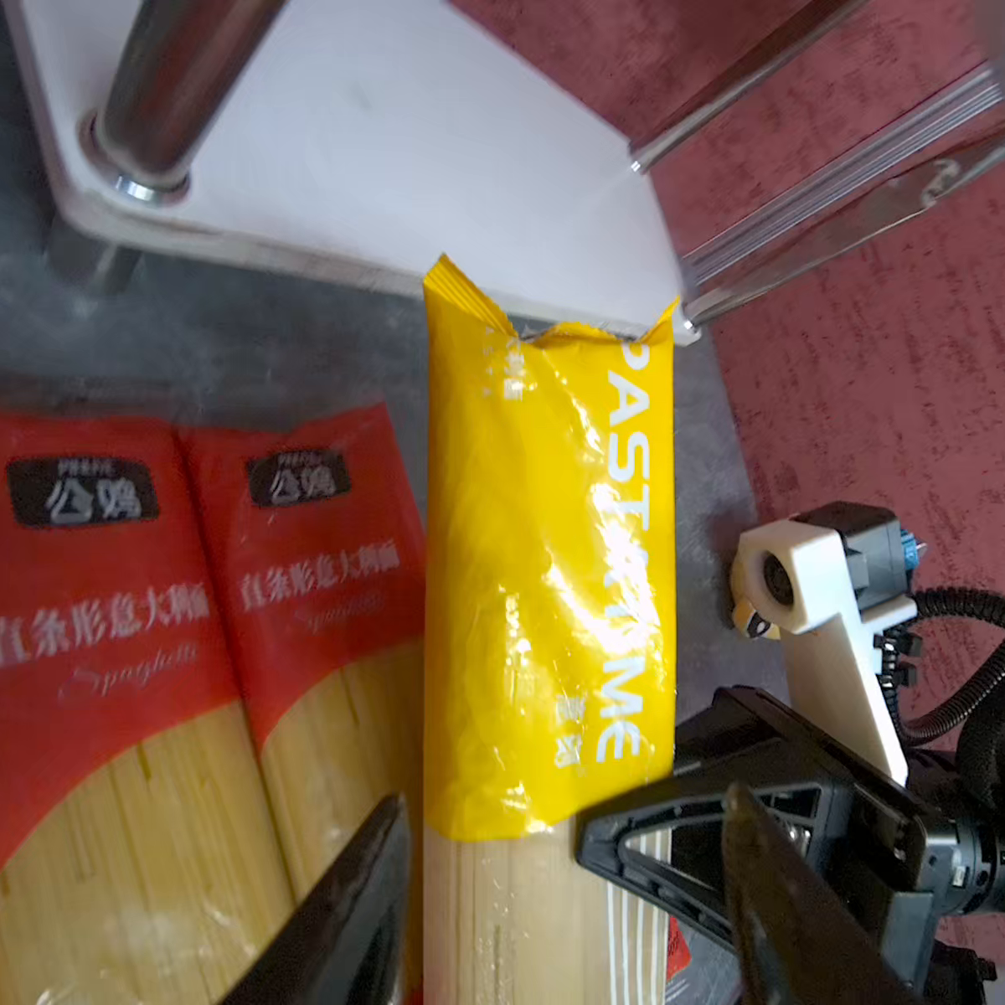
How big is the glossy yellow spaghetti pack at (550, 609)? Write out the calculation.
Real span ≈ 13.9 cm
Opposite edges: (550, 329), (550, 827)
Span in pixels = 827 - 329 = 498 px
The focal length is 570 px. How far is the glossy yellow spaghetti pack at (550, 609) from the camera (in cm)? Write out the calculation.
Depth = focal length · real span / span in pixels = 570 · 13.9 / 498 = 15.9 cm
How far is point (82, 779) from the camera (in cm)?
15.7
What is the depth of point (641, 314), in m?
0.470
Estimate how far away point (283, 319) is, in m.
0.287
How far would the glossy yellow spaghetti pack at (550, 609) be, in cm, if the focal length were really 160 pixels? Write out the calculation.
Depth = focal length · real span / span in pixels = 160 · 13.9 / 498 = 4.5 cm
